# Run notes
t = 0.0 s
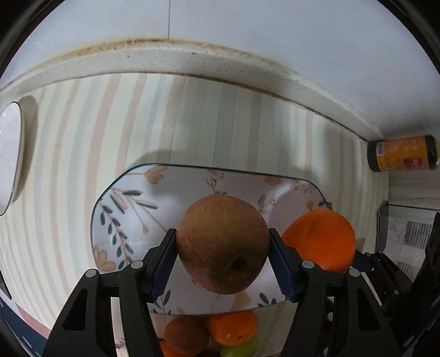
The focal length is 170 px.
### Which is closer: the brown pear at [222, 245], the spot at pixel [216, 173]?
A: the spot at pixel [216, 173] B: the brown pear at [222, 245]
B

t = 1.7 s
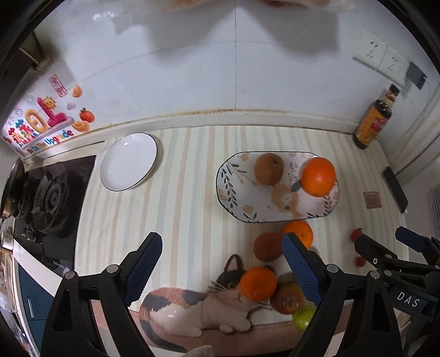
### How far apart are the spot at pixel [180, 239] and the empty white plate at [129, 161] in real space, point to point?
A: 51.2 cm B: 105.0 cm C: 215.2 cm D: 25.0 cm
D

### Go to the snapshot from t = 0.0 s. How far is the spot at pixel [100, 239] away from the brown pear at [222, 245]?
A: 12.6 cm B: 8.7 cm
A

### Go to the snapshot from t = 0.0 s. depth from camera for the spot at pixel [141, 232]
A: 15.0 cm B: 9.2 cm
A

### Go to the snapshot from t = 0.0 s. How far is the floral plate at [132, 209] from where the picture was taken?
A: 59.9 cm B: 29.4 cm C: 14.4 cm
C

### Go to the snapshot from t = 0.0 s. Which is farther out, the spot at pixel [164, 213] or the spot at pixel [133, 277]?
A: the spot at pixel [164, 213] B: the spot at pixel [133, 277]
A

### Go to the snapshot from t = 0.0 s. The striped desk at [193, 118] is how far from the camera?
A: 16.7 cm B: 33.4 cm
A

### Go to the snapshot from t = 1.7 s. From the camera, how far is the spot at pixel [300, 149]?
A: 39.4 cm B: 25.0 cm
A

